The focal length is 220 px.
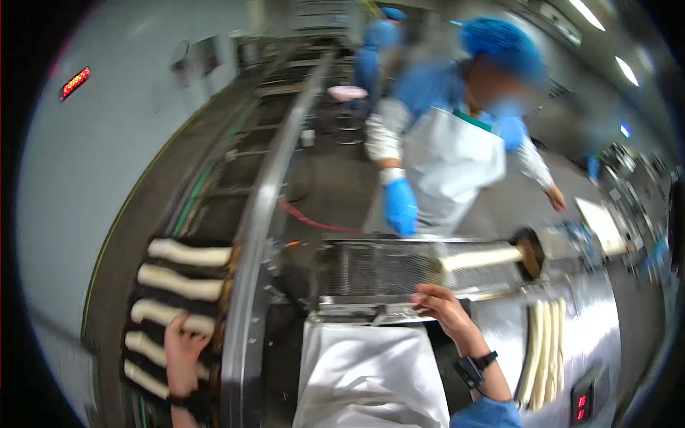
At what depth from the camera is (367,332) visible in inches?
25.43

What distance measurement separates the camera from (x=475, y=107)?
486 millimetres

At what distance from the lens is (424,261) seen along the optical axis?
1.986 feet

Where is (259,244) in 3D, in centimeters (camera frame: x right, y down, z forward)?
(-26.4, 6.4, 59.3)

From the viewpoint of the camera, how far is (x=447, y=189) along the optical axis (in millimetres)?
641

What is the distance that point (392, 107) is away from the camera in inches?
22.92

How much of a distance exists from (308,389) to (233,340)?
233mm

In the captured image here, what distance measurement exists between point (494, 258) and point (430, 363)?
1.319 ft

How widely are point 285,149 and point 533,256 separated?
1069mm

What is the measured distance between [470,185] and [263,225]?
2.174ft

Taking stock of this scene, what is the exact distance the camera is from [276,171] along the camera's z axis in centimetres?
76.7

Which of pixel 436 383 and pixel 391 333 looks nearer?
pixel 436 383

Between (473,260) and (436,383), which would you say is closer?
(436,383)

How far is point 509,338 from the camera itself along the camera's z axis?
47.3 cm

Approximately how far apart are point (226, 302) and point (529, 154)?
107.4 cm

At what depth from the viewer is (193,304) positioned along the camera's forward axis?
425 mm

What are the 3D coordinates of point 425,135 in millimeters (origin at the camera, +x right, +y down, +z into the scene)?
(210, -244, 559)

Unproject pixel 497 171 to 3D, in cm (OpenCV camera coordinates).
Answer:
(47.3, -16.6, 58.3)

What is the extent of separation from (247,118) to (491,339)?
187.8 cm

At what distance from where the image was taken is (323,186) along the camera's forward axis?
1544 millimetres
